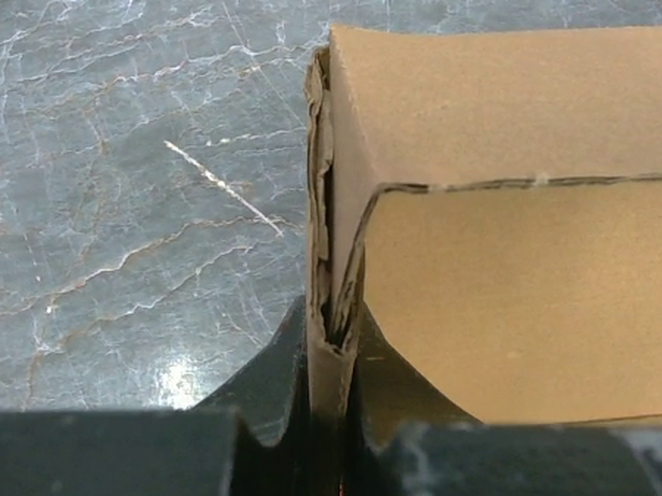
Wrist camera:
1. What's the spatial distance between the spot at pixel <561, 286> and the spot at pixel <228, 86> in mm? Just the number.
167
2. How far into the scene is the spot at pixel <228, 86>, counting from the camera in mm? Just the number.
264
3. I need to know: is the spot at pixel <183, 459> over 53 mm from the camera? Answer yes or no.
No
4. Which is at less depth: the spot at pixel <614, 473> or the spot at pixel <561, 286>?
spot at pixel <614, 473>
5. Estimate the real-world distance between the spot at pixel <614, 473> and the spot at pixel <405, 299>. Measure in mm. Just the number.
158
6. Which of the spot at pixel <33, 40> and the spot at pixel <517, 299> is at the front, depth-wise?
spot at pixel <517, 299>
